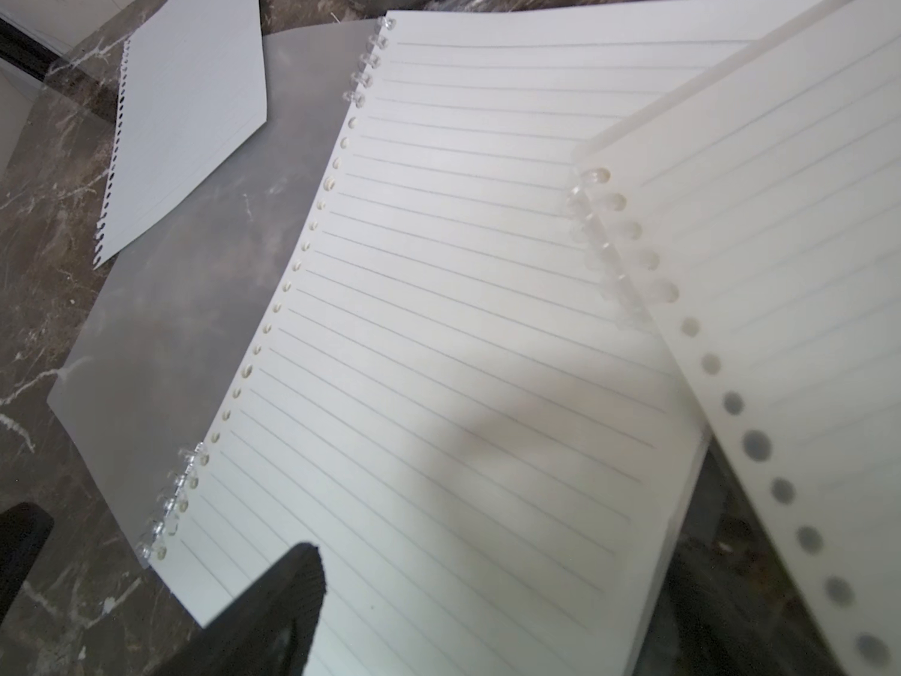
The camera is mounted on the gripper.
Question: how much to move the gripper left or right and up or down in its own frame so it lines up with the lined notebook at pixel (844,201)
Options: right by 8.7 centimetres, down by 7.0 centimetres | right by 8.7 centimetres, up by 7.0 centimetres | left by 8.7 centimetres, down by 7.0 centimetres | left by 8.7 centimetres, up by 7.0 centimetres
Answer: right by 8.7 centimetres, up by 7.0 centimetres

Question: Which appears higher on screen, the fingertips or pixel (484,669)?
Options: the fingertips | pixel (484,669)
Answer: the fingertips

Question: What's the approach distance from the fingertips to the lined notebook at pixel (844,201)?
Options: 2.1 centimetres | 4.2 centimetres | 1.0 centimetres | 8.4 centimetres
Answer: 4.2 centimetres

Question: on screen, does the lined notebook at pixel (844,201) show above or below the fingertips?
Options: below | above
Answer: above

